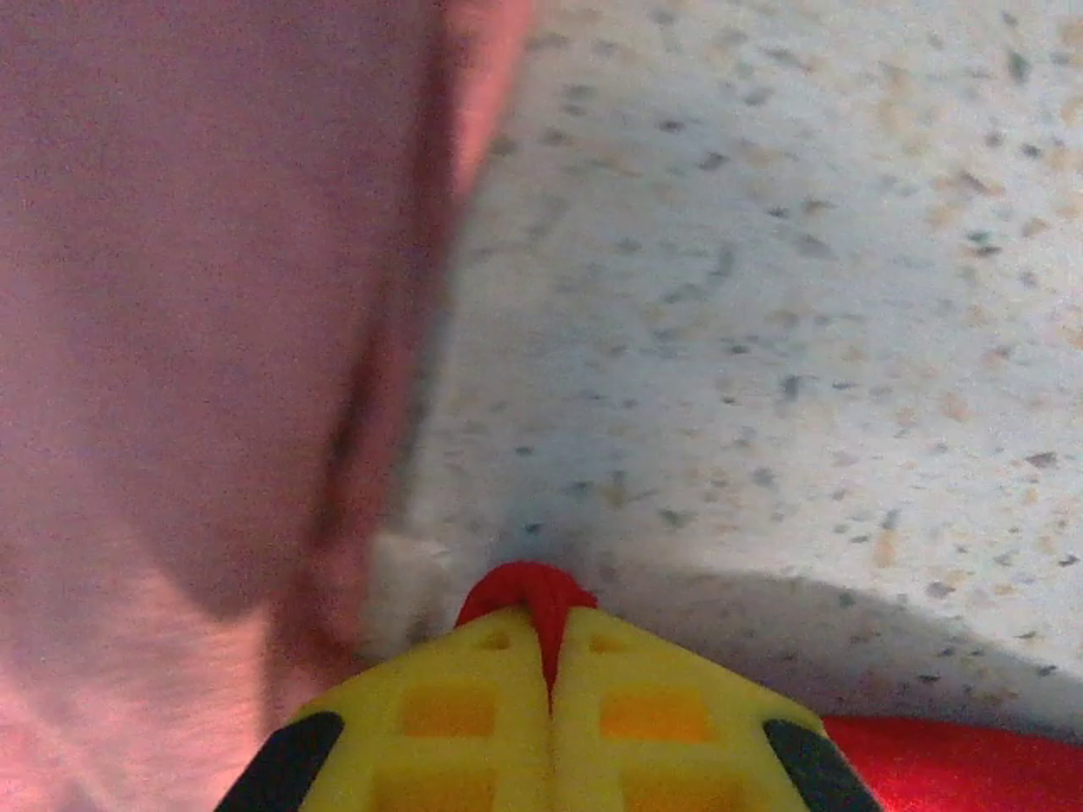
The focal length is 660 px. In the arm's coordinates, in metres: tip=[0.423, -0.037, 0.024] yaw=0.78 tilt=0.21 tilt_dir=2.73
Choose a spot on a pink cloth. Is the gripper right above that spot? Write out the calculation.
Pink cloth: pixel (234, 173)
Spot straight below the gripper: (557, 599)
Gap right in the image ≈ -0.028 m
Gap up in the image ≈ 0.063 m
Image right, in the arm's axes = (cos(yaw), sin(yaw)) = (cos(0.78), sin(0.78)) = (0.711, 0.703)
Image up, in the arm's axes = (-sin(yaw), cos(yaw)) = (-0.703, 0.711)
Move = gap right × image right + gap up × image up = -0.028 × (0.711, 0.703) + 0.063 × (-0.703, 0.711) = (-0.064, 0.025) m
Goal = tip + move = (0.423, -0.037) + (-0.064, 0.025) = (0.359, -0.012) m
Distance to move = √((-0.064)² + 0.025²) = 0.069 m
Lined up (within 0.02 m)? 0.069 ≥ 0.02, so no
